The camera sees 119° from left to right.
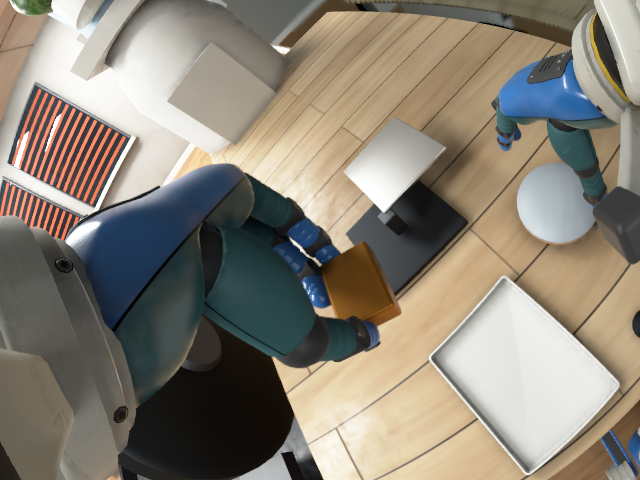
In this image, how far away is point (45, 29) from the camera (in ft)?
7.057

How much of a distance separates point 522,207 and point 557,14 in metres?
0.423

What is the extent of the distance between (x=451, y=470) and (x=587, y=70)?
0.404m

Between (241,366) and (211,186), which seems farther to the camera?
(241,366)

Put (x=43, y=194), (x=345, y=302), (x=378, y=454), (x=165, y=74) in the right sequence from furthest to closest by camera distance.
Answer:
(x=43, y=194) → (x=165, y=74) → (x=378, y=454) → (x=345, y=302)

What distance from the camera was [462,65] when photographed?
49.5 cm

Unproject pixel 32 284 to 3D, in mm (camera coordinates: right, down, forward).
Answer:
(-45, 7, 33)

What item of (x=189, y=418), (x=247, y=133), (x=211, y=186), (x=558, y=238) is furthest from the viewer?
(x=247, y=133)

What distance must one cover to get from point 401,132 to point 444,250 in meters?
0.196

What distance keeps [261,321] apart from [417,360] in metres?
0.344

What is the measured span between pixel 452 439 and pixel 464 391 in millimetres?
63

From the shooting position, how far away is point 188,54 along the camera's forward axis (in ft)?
2.646

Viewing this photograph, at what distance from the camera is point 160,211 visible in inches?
2.83

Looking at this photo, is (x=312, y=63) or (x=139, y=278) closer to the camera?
(x=139, y=278)

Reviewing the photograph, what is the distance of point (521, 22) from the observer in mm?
440

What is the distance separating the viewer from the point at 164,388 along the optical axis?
0.634 m

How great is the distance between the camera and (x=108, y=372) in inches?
1.67

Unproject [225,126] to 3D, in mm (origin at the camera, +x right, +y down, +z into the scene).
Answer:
(-327, -393, 987)

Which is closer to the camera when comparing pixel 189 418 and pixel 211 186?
pixel 211 186

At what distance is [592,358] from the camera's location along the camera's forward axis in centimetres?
21.9

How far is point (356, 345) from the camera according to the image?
126 mm

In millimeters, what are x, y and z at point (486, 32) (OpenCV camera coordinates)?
(349, -435, 479)

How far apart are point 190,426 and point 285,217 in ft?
2.291
